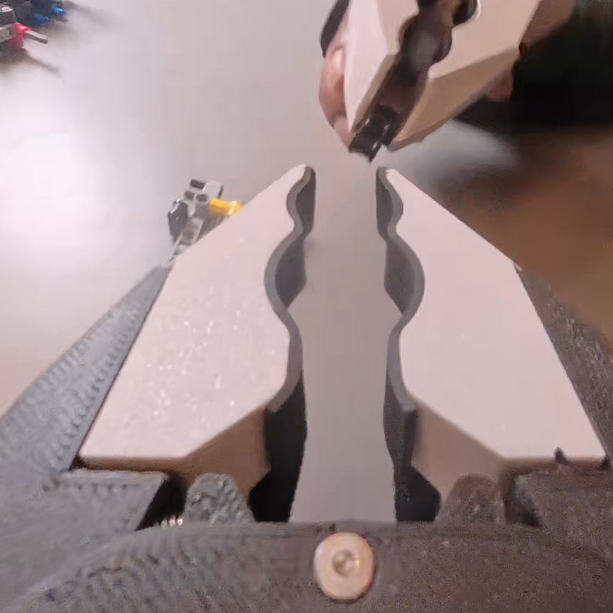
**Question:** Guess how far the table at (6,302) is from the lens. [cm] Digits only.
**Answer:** 23

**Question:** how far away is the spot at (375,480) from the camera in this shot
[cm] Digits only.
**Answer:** 20

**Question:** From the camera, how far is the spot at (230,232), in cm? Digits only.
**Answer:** 11

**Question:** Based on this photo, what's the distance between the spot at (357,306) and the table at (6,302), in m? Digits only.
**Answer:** 0.15

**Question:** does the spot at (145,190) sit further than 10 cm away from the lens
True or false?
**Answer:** true

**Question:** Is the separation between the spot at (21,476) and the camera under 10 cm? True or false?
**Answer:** true

